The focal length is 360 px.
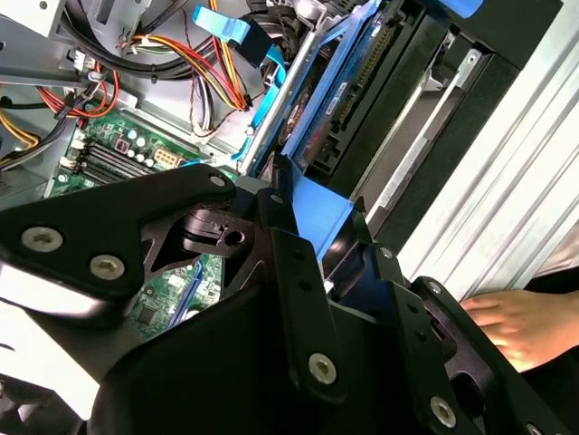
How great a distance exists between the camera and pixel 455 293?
42.4 centimetres

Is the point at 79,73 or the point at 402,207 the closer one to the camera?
the point at 402,207

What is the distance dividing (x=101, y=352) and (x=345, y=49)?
0.477 ft

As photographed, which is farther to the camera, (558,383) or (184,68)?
(558,383)

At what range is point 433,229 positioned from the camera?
15.76 inches

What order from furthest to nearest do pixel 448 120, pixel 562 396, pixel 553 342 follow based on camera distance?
pixel 562 396 > pixel 553 342 > pixel 448 120

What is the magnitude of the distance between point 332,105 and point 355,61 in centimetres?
2.1

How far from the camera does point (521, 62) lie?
184 mm

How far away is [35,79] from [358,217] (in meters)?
0.23

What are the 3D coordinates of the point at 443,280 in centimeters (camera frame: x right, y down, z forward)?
(18.3, 7.6, 42.0)

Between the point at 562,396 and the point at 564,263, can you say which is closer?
the point at 562,396

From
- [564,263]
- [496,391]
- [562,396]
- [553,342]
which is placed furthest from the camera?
[564,263]

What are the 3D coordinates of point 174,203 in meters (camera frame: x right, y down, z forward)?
(-0.029, -0.003, 0.090)

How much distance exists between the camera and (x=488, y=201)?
39.3 cm

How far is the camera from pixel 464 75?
190 millimetres

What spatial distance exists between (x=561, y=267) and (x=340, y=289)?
0.75m

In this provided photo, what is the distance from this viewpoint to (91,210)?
7.5cm

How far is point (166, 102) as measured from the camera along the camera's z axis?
335 mm

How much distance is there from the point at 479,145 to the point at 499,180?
0.05m

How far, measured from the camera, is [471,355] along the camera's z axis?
9.7 centimetres

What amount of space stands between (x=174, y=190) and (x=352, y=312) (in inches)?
2.22

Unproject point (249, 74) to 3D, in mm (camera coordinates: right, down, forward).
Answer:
(-36, -130, 331)

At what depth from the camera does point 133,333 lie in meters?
0.07
